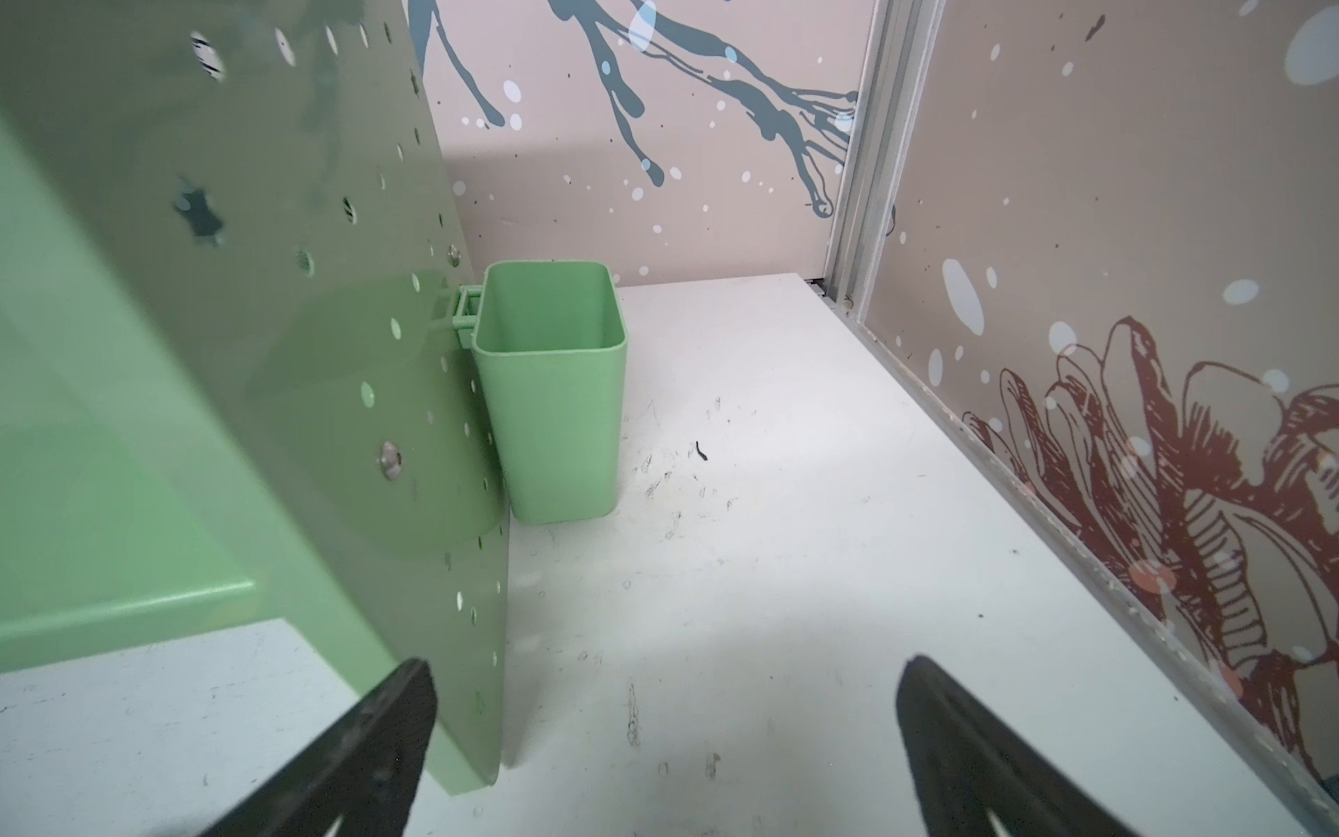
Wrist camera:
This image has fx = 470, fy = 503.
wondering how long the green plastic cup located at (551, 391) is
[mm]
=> 127
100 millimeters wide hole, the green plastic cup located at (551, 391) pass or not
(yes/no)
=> Yes.
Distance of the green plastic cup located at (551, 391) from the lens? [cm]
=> 18.8
